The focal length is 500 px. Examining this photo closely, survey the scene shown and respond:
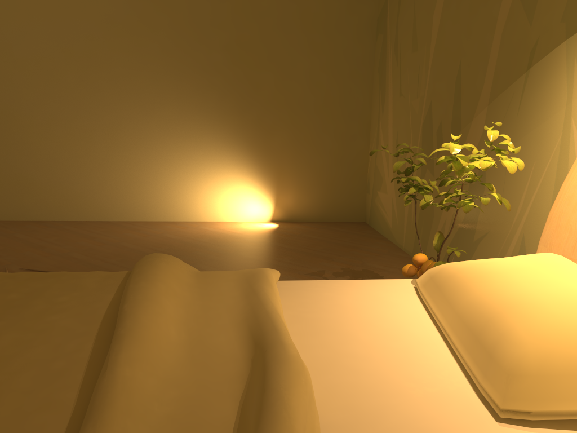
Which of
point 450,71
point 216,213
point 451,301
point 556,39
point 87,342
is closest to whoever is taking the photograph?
point 87,342

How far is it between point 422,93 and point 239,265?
1677 millimetres

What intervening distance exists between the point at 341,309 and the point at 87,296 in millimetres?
730

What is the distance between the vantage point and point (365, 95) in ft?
14.6

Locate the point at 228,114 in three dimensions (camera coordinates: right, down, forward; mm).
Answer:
(-521, -888, 4337)

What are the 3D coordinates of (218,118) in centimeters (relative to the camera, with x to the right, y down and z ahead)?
(-61, -85, 433)

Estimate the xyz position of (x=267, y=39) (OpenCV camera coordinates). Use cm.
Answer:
(-18, -151, 426)

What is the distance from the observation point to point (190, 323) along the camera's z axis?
49.3 inches

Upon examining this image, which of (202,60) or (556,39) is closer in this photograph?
(556,39)

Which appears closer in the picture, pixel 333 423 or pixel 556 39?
pixel 333 423

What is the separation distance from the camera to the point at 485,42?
2558 mm

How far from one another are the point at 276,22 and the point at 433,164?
197 cm

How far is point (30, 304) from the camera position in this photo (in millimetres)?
1337

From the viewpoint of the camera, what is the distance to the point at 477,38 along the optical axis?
8.67 ft

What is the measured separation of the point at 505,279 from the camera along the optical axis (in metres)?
1.31

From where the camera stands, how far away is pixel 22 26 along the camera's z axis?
3992 millimetres

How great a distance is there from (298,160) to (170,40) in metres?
1.48

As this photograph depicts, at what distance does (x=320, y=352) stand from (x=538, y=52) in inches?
67.0

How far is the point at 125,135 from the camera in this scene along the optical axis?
168 inches

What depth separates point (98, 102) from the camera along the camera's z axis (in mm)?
4179

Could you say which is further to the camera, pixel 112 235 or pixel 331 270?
pixel 112 235

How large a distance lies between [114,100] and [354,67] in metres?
2.07

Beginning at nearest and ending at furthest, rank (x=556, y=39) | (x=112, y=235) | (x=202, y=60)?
(x=556, y=39) → (x=112, y=235) → (x=202, y=60)
